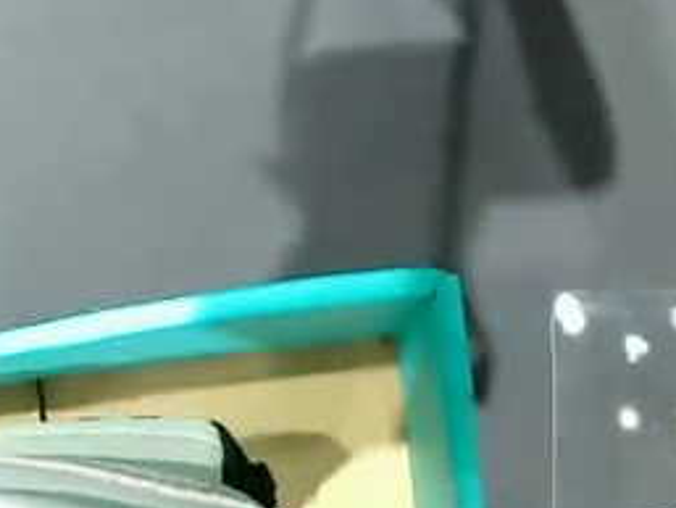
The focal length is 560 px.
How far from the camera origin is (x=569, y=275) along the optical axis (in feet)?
0.995

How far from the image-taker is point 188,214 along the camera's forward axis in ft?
1.024

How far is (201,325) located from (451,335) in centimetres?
7.7

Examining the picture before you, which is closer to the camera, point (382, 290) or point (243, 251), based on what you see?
point (382, 290)

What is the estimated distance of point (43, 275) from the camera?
12.20 inches

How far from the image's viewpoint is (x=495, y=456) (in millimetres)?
289

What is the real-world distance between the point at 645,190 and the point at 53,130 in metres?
0.371

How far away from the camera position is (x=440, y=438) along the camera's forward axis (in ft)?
0.590

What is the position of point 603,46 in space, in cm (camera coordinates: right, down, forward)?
(16.9, -14.8, 32.5)

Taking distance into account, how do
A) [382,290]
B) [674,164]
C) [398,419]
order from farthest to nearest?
[674,164] → [398,419] → [382,290]

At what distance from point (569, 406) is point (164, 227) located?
0.835 feet

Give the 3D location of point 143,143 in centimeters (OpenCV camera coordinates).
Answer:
(-11.6, -7.1, 31.9)

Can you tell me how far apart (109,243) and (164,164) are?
56 mm

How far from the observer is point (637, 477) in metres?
0.285

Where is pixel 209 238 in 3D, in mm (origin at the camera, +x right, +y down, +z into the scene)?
(-72, -11, 310)

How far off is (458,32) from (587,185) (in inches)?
4.81

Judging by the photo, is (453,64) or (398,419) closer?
(398,419)

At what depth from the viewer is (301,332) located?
0.234 meters

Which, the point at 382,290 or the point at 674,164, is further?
the point at 674,164

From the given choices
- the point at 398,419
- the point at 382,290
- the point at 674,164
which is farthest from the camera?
the point at 674,164

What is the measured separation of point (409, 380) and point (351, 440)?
2.26 inches

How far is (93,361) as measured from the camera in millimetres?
250

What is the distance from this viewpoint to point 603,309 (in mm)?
300
